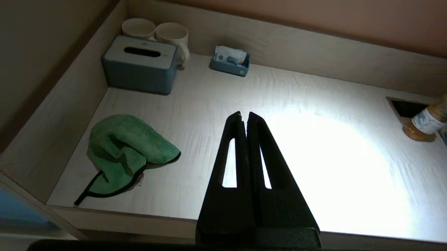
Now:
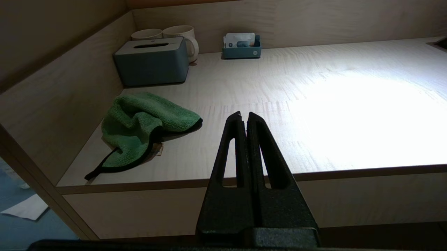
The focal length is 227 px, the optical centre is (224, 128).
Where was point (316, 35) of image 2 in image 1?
[301, 64]
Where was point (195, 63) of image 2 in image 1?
[182, 67]
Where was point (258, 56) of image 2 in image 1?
[244, 75]
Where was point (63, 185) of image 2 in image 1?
[53, 204]
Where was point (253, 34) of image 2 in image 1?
[244, 53]
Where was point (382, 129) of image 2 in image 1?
[318, 190]
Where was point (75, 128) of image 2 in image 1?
[63, 148]
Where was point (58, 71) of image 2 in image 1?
[51, 103]
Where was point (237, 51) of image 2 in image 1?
[225, 66]
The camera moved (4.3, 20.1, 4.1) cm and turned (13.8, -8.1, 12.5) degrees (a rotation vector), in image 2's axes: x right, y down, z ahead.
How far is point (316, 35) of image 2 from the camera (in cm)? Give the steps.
In image 1: (301, 64)
Lens distortion: small
Corrected for the turn = (301, 64) rotated by (-13.8, 8.1, -12.5) degrees = (324, 100)
Parallax in y = 100 - 35 = 65 px
Pixels from centre = 100 - 128 = -28 px
Depth = (focal length × move down - pixels from centre × move ahead) / parallax = (227 × 20.1 - (-28) × 4.1) / 65 = (4562.7 - (-114.8)) / 65 = 4677.5 / 65 = 72.0 cm
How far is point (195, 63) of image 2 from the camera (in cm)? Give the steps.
In image 1: (182, 67)
Lens distortion: small
Corrected for the turn = (182, 67) rotated by (-13.8, 8.1, -12.5) degrees = (209, 130)
Parallax in y = 130 - 63 = 67 px
Pixels from centre = 130 - 128 = 2 px
Depth = (focal length × move down - pixels from centre × move ahead) / parallax = (227 × 20.1 - 2 × 4.1) / 67 = (4562.7 - 8.2) / 67 = 4554.5 / 67 = 68.0 cm
